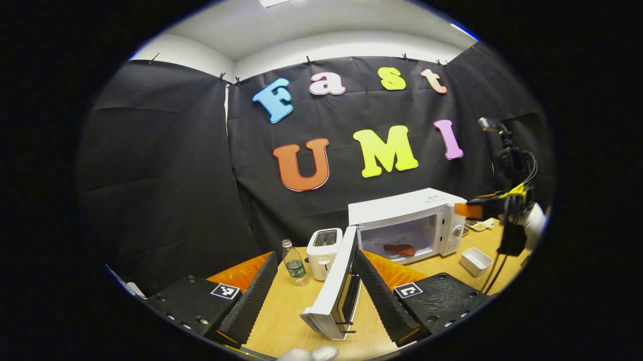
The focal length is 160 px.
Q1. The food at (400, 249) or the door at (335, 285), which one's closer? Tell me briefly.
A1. the door

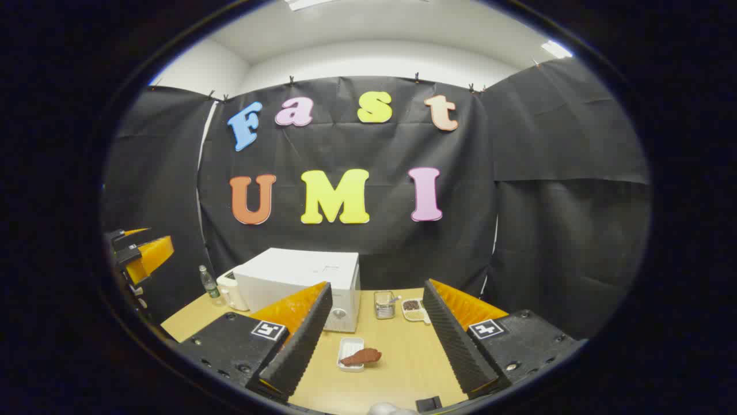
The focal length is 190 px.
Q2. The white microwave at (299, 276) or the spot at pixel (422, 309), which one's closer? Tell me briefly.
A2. the white microwave at (299, 276)

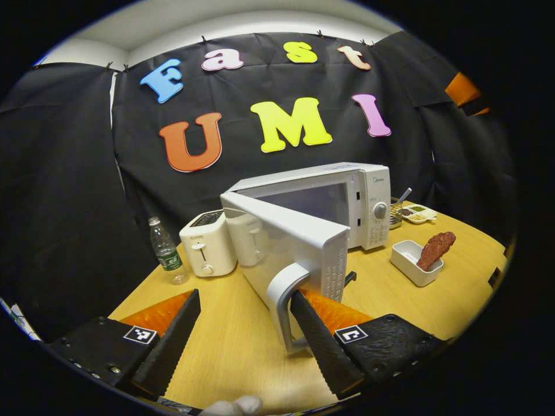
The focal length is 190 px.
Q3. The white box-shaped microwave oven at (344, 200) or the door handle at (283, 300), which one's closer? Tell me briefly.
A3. the door handle

